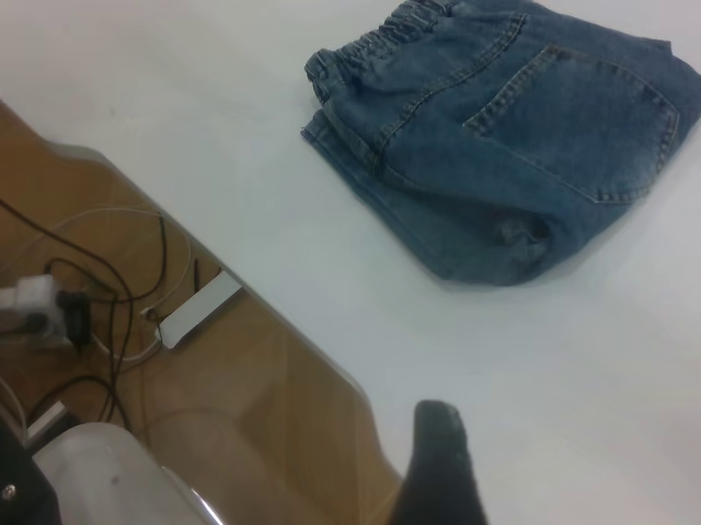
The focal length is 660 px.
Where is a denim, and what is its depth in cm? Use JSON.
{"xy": [500, 128], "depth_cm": 47.3}
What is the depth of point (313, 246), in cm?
49.9
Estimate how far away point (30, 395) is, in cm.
154.1
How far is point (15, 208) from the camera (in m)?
1.823
